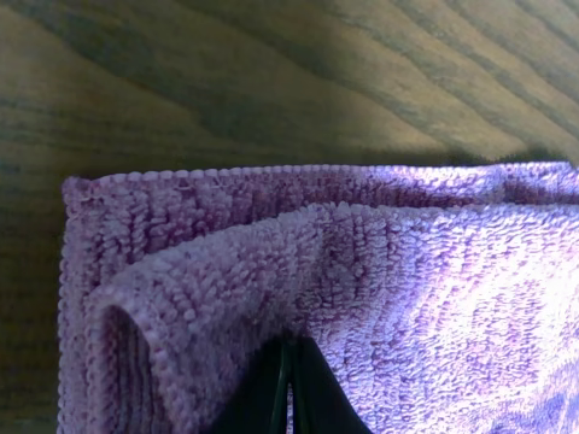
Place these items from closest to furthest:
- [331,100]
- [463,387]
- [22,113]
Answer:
[22,113], [331,100], [463,387]

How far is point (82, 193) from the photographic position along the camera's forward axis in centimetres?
7.2

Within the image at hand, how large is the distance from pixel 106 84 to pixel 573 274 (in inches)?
6.33

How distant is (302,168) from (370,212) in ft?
0.074

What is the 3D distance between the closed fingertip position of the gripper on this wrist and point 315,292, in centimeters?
1.7

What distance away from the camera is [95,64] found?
72 millimetres

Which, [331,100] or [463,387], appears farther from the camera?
[463,387]

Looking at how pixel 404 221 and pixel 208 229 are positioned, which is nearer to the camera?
pixel 208 229

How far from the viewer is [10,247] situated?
6.9 cm

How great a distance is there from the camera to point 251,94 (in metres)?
0.088

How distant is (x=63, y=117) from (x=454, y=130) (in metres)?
0.107

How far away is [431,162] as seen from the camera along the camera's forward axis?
120 mm

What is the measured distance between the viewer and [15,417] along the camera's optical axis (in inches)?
2.89

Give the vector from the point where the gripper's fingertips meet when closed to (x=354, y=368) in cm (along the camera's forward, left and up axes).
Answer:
(1.3, -2.0, -0.8)

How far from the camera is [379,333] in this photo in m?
0.109

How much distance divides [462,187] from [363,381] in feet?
0.216

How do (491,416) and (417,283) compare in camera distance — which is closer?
(417,283)

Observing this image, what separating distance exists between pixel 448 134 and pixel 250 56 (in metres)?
0.069

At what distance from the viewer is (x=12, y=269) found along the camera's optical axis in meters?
0.070

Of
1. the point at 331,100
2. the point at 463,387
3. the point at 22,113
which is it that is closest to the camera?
the point at 22,113

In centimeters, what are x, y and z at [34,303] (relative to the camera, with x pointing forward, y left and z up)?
(7.2, 4.8, -1.6)

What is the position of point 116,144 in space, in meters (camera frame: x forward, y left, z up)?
(0.076, 0.034, 0.014)

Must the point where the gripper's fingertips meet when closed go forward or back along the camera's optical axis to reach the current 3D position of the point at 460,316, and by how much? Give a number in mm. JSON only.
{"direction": "forward", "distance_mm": 26}

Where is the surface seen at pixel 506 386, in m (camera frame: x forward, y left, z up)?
(0.138, -0.077, -0.060)

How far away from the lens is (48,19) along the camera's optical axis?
67 millimetres

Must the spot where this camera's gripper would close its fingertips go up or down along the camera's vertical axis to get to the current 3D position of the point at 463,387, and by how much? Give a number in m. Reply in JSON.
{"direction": "down", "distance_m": 0.022}

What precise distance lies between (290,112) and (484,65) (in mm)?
75
